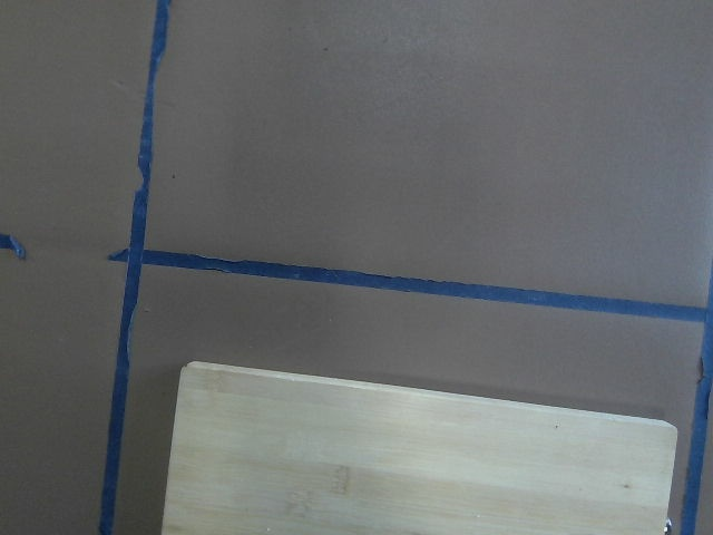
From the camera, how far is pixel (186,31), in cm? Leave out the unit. 36.8
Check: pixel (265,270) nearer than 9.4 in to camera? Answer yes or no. no
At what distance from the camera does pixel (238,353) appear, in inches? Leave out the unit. 14.3
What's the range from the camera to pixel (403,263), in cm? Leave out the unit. 36.3
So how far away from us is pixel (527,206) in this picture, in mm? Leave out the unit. 362
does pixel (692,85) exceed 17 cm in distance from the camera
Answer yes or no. yes
